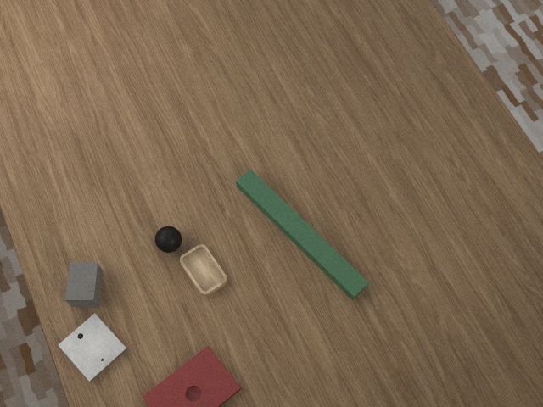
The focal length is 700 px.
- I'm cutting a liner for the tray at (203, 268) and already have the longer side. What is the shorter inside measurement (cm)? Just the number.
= 3.7
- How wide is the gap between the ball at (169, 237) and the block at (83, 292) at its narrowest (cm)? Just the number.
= 8.6
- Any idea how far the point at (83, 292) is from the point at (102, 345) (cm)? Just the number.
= 8.0
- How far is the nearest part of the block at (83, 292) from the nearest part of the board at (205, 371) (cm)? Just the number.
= 14.6
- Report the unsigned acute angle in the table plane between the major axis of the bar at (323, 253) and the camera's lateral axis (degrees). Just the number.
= 47
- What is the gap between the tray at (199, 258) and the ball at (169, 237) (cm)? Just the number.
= 1.1
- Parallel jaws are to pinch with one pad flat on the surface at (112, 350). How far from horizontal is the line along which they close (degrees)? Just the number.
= 90
